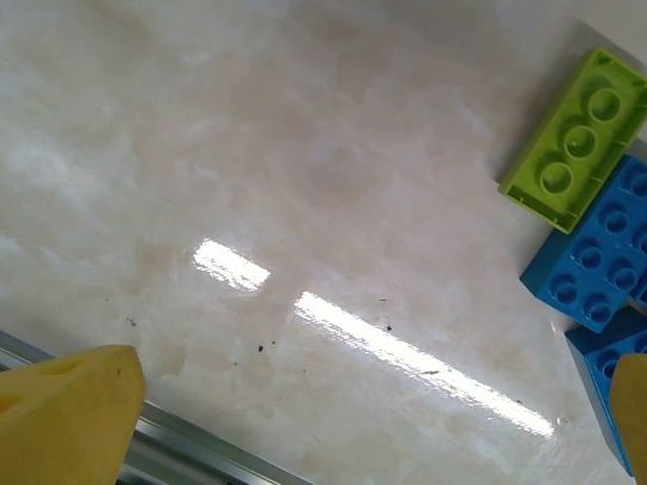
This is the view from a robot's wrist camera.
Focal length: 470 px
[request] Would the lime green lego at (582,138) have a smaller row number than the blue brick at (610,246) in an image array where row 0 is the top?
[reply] Yes
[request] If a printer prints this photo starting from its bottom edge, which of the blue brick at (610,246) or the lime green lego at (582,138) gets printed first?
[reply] The blue brick
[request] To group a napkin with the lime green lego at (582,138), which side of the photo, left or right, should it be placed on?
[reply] Right
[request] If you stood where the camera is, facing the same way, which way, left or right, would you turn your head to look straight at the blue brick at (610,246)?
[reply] Right
